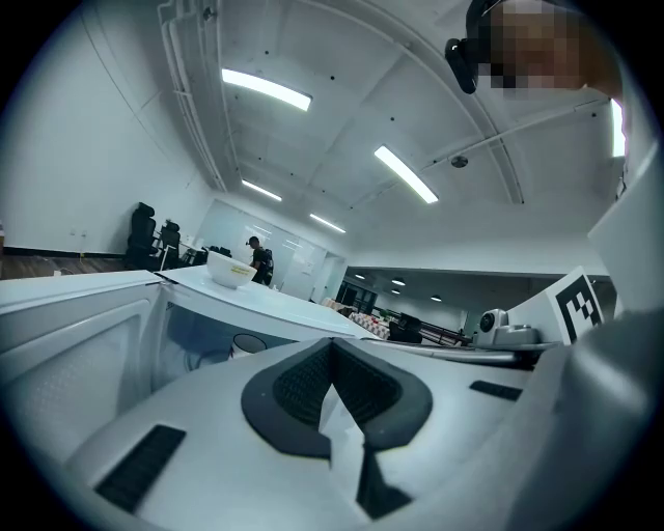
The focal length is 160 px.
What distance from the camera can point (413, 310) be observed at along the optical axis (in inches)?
247.01

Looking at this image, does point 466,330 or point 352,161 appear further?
point 466,330

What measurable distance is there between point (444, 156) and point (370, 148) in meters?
1.317

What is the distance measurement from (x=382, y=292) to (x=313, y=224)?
12.405 ft

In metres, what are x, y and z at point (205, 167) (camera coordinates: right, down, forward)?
(-3.436, -2.633, 3.221)

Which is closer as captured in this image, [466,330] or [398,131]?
[398,131]

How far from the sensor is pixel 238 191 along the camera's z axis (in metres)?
4.595

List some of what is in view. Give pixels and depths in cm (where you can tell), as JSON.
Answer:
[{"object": "microwave", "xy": [259, 300]}, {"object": "cup", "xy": [229, 270], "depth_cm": 23.6}]

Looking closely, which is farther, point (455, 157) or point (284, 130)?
point (284, 130)

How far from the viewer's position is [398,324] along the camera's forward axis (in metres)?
1.838

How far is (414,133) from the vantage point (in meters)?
1.844

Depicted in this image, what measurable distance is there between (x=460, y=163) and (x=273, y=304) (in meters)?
2.215

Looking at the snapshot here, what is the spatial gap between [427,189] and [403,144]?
1.026 m

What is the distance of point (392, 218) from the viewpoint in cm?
440.1

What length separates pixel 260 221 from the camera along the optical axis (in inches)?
189.98

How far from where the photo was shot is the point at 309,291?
17.070 feet

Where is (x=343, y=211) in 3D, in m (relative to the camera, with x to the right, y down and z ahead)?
(0.433, -1.767, 5.140)

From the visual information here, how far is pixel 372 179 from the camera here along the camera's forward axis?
333.4 cm
